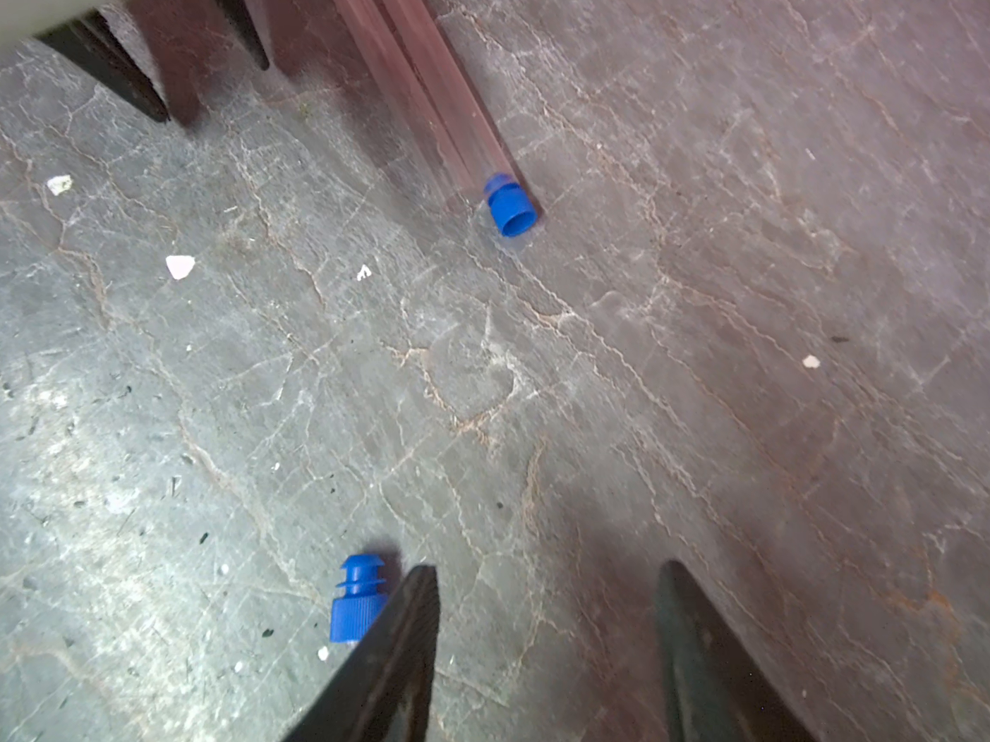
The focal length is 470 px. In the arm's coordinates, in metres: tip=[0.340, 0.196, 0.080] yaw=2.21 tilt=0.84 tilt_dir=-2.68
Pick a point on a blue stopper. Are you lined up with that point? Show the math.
Blue stopper: pixel (358, 607)
Going straight down, the gripper lands at: (505, 569)
Gap right in the image ≈ -0.043 m
Gap up in the image ≈ -0.008 m
Image right, in the arm's axes = (cos(yaw), sin(yaw)) = (cos(2.21), sin(2.21)) = (-0.597, 0.803)
Image up, in the arm's axes = (-sin(yaw), cos(yaw)) = (-0.803, -0.597)
Move = gap right × image right + gap up × image up = -0.043 × (-0.597, 0.803) + (-0.008) × (-0.803, -0.597) = (0.032, -0.030) m
New position = tip + move = (0.340, 0.196) + (0.032, -0.030) = (0.372, 0.166) m
Distance to move = √(0.032² + (-0.030)²) = 0.044 m
Lined up (within 0.02 m)? 0.044 ≥ 0.02, so no
